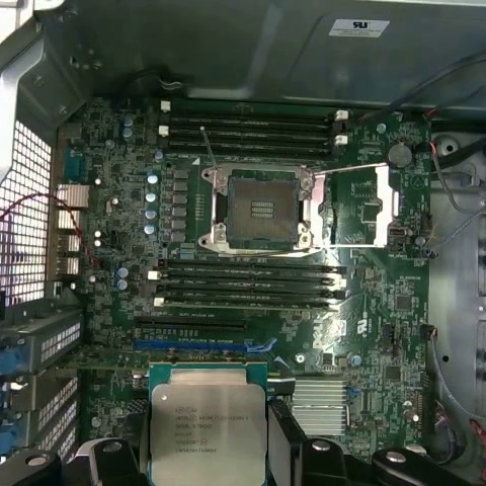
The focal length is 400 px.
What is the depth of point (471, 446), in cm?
33.4
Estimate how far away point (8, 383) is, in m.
0.22
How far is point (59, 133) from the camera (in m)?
0.30
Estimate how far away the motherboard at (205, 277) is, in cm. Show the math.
Actual span ≈ 30.2 cm
Opposite edges: (61, 276), (427, 281)
Apparent span = √((427 - 61)² + (281 - 276)²) = 366 px
Distance from the camera = focal length · actual span / apparent span = 400 · 30.2 / 366 = 33.0 cm
